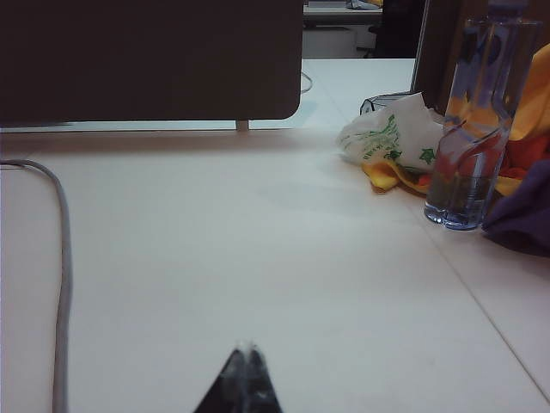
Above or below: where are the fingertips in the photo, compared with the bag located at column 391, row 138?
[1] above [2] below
2
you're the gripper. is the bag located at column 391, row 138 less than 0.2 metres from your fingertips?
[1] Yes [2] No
2
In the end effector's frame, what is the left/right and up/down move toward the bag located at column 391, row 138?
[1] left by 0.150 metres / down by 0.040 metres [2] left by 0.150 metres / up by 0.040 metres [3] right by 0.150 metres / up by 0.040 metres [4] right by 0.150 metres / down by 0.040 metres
4
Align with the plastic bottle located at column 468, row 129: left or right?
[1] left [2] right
2
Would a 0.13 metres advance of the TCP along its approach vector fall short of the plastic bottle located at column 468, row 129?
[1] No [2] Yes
2
